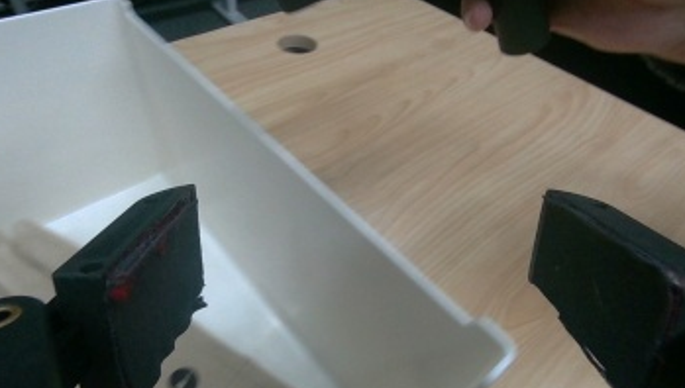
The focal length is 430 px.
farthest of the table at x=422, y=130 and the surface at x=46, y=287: the table at x=422, y=130
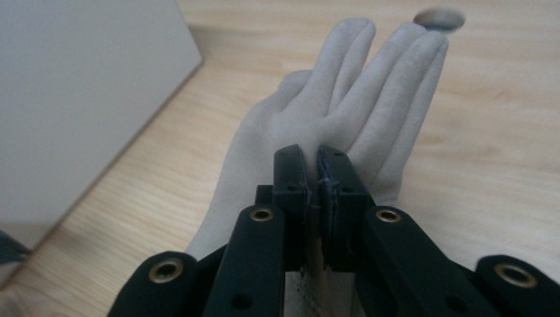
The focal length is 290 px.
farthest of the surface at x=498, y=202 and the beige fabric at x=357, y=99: the surface at x=498, y=202
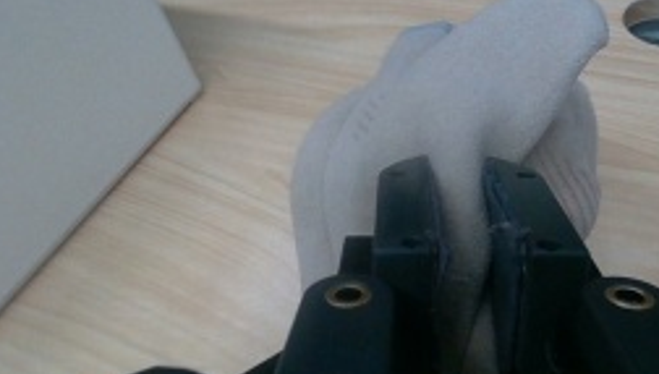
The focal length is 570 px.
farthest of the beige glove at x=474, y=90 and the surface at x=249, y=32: the surface at x=249, y=32
